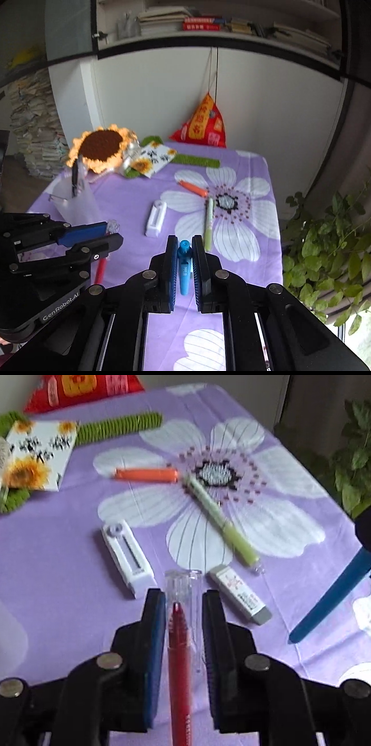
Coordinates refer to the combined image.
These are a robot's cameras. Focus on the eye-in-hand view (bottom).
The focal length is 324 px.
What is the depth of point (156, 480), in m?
0.342
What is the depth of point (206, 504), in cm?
31.9
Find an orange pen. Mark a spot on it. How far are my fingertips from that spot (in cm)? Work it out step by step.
Where the fingertips would meet: at (186, 602), depth: about 13.1 cm
Orange pen: at (145, 476), depth: about 33.9 cm
Forward = object depth - fingertip depth = 33.9 - 13.1 = 20.8 cm
Right of the fingertips: about -4.4 cm
Down from the fingertips: about -8.0 cm
Distance = sqrt(forward^2 + right^2 + down^2) = sqrt(20.8^2 + (-4.4)^2 + (-8.0)^2) = 22.7 cm
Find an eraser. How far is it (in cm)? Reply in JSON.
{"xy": [241, 595], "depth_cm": 24.9}
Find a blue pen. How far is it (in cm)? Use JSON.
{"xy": [336, 598], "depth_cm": 13.7}
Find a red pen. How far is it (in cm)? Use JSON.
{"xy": [180, 701], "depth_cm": 10.6}
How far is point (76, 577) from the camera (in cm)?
26.4
